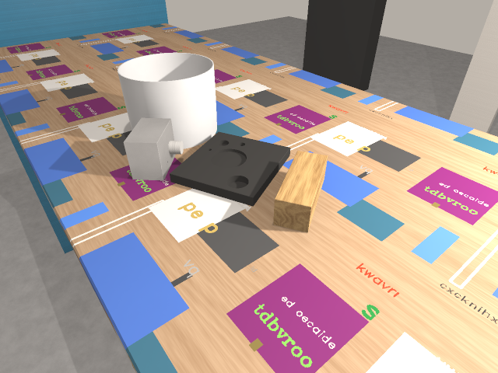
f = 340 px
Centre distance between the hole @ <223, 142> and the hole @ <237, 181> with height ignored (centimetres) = 11.0
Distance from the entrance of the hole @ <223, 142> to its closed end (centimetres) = 0.7
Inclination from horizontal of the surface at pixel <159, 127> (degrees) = 0
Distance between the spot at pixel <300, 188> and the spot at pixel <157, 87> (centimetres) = 25.7
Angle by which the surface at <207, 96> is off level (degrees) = 90
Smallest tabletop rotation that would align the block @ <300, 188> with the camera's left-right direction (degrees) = 71
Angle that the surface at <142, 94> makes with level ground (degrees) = 90
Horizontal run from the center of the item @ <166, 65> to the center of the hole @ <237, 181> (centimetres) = 21.7
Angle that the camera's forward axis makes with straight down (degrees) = 54
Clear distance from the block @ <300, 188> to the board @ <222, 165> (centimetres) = 2.5
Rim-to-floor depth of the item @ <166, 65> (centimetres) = 10.8
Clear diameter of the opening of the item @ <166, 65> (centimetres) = 14.8
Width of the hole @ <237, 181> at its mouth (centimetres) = 3.0
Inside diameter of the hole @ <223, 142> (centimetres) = 1.9
